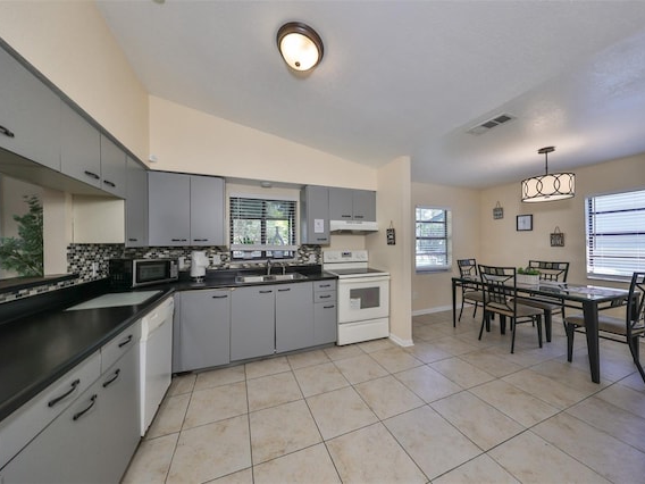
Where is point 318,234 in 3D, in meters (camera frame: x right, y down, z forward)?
(-0.05, -0.10, 3.18)

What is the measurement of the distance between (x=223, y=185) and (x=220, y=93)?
92 cm

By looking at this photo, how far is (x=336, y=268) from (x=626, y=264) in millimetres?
4032

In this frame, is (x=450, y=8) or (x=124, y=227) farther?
(x=124, y=227)

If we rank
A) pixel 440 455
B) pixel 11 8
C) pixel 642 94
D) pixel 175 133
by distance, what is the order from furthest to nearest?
pixel 175 133 → pixel 642 94 → pixel 440 455 → pixel 11 8

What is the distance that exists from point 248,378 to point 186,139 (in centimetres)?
263

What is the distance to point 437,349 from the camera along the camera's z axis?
2.94 meters

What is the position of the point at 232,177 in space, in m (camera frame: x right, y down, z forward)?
(-1.07, -0.76, 2.85)

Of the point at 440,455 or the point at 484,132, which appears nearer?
the point at 440,455

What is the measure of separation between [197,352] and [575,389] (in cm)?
352

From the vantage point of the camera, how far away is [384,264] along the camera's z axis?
3.38m

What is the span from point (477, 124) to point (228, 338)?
328cm

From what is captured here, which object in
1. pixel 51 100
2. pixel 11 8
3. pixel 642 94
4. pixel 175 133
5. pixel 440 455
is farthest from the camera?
pixel 175 133

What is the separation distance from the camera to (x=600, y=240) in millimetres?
3509

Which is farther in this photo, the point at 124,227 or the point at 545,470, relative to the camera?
the point at 124,227

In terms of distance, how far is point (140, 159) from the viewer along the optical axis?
233 cm

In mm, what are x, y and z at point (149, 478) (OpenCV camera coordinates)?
(-991, 1356, 1370)

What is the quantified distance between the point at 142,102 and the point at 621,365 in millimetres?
5642

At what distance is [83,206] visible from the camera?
1.97 m

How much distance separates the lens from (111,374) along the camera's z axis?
4.03 ft

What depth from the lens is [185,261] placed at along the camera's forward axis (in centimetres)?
285

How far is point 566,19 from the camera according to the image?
4.22ft

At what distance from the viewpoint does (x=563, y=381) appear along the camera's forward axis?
2.24 m
